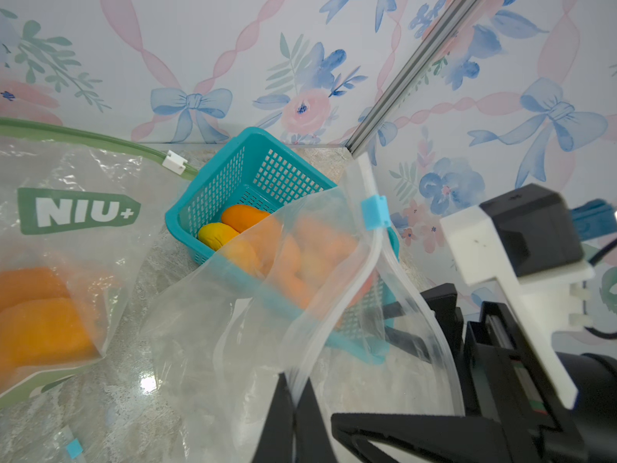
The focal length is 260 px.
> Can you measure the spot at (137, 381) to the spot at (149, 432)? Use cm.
5.5 centimeters or so.
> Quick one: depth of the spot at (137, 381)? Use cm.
About 29.6 centimeters.
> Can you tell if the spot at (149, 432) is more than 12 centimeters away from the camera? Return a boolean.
True
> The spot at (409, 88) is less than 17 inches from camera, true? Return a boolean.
False
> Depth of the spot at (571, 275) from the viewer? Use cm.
It's about 10.8 centimeters away.
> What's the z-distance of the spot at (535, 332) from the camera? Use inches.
It's 4.6 inches away.
